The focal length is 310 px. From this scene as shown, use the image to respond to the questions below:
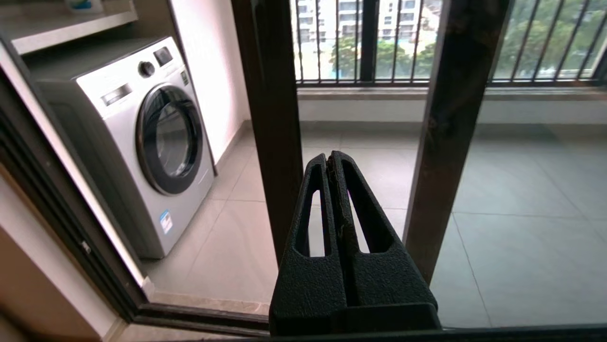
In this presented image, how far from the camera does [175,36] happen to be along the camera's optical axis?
4.559 feet

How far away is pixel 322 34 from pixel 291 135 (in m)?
1.700

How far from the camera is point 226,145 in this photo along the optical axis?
1.935 meters

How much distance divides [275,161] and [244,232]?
3.027ft

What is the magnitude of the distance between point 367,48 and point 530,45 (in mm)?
999

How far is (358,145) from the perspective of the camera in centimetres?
196.9

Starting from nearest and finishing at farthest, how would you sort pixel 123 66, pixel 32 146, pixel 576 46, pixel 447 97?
pixel 447 97 < pixel 32 146 < pixel 123 66 < pixel 576 46

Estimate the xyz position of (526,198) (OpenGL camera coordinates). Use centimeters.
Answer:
(110.8, -13.4, -149.3)

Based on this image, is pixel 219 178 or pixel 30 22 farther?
pixel 219 178

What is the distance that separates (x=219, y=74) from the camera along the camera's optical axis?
1824mm

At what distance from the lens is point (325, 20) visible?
2.010 m

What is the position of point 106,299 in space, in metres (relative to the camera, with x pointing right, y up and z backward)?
(-0.685, -0.445, -1.037)

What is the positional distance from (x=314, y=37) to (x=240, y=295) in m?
1.678

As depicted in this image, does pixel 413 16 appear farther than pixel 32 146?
Yes

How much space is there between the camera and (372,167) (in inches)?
70.42

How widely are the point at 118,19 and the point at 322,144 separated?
1247 mm

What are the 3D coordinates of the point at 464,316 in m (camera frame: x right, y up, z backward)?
(0.574, -0.519, -1.071)

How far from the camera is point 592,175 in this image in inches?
61.58

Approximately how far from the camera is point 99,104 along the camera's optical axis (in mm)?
958

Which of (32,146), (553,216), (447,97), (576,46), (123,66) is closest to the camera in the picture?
(447,97)

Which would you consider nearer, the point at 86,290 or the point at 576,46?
the point at 86,290

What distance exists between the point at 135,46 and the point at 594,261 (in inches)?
78.14

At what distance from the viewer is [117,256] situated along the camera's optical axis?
1035 millimetres
